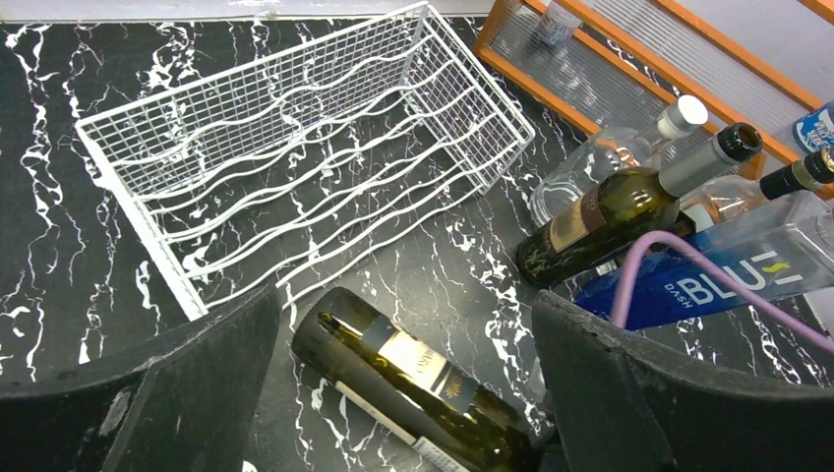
Q: Which direction of camera yaw, right or left, would bring the rack at (x=279, y=164) closer to the middle of the image?
A: Left
Q: Sliding the wine bottle at (x=621, y=147) straight sideways out of the frame, which way is the shorter trip, left or right?
A: Right
Q: Because of the wine bottle at (x=621, y=147), which side of the frame is the safe lane, left or right?
A: Left
